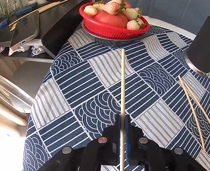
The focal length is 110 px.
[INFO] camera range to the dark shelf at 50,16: 10.0 inches
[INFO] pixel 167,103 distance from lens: 7.9 inches
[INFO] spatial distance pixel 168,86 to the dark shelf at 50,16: 14.2 inches
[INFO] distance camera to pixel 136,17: 9.1 inches
